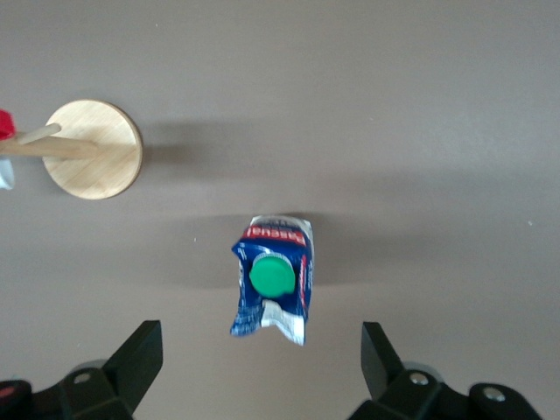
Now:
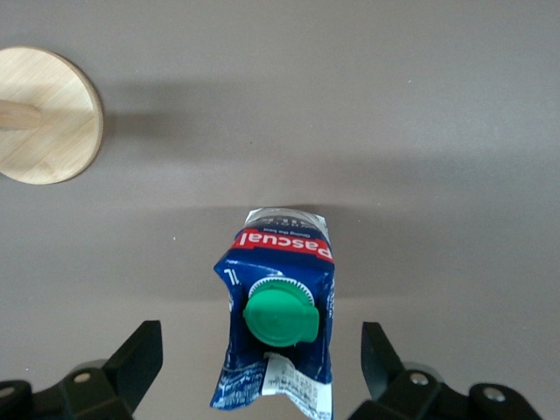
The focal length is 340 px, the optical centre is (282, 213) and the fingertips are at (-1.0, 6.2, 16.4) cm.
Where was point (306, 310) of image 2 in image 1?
[288, 273]
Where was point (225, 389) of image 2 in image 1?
[238, 322]
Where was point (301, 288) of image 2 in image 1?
[285, 261]
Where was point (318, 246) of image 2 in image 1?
[296, 236]
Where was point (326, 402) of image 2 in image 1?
[300, 329]
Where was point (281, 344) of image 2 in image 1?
[272, 294]
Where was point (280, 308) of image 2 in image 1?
[272, 273]
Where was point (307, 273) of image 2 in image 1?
[289, 252]
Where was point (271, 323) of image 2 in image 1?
[266, 281]
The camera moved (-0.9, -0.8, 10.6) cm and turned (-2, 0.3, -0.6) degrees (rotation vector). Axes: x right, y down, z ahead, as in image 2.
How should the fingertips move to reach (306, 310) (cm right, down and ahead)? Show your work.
Match in image 1: (288, 273)
Lens distortion: small
Without the rotation = (288, 273) rotated by (2, -0.3, 0.6) degrees = (286, 261)
Shift in y = 261 − 310 = -49 px
Pixels from centre = 261 − 213 = 48 px
Depth = (focal length × move down − pixels from centre × move ahead) / shift = (340 × (-0.8) − 48 × 10.6) / (-49) = (-272 − 508.8) / (-49) = -780.8 / (-49) = 15.9 cm
Right of the camera = (x − centre x) × depth / focal length = (306 − 282) × 15.9 / 340 = 1.1 cm
Down from the camera = (y − centre y) × depth / focal length = (310 − 213) × 15.9 / 340 = 4.5 cm
Offset = (right, down, depth) − fingertips = (1.1, 4.5, 15.9) − (-1.0, 6.2, 16.4) = (2.1, -1.7, -0.5) cm
Between the fingers? maybe
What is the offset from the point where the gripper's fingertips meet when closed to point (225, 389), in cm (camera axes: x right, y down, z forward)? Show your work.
Match in image 1: (238, 322)
Lens distortion: small
Without the rotation = (238, 322) rotated by (2, -0.3, 0.6) degrees = (236, 309)
Shift in y = 309 − 389 = -80 px
Pixels from centre = 309 − 213 = 96 px
Depth = (focal length × move down − pixels from centre × move ahead) / shift = (340 × (-0.8) − 96 × 10.6) / (-80) = (-272 − 1017.6) / (-80) = -1289.6 / (-80) = 16.1 cm
Right of the camera = (x − centre x) × depth / focal length = (225 − 282) × 16.1 / 340 = -2.7 cm
Down from the camera = (y − centre y) × depth / focal length = (389 − 213) × 16.1 / 340 = 8.3 cm
Offset = (right, down, depth) − fingertips = (-2.7, 8.3, 16.1) − (-1.0, 6.2, 16.4) = (-1.7, 2.1, -0.3) cm
Between the fingers? no
